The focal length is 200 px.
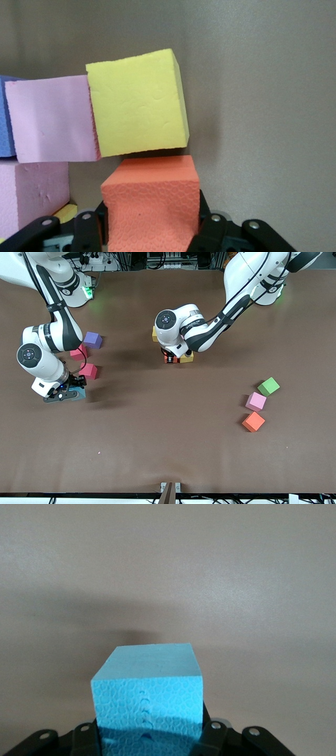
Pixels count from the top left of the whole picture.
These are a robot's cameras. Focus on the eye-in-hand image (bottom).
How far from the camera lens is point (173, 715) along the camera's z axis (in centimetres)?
11.0

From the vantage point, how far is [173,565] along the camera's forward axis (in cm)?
24.3

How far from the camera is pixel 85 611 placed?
0.25 m

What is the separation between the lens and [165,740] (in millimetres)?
113

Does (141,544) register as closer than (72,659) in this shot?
Yes

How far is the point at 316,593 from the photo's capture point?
9.89 inches

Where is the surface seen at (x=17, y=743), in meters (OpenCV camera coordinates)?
(-0.207, 0.154, 0.276)

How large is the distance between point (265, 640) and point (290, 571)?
0.09m

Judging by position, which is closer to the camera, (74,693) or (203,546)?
(203,546)

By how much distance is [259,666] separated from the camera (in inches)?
10.47

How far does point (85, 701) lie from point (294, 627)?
28.8cm

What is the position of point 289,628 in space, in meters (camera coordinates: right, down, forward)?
(0.154, -0.003, 0.258)

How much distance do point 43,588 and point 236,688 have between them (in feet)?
0.90

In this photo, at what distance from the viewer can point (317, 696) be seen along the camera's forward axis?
0.27 m

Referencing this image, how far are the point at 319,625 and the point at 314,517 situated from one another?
0.425ft

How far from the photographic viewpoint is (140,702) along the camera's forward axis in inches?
4.26

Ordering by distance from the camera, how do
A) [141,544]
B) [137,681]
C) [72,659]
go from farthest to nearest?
[72,659] → [141,544] → [137,681]
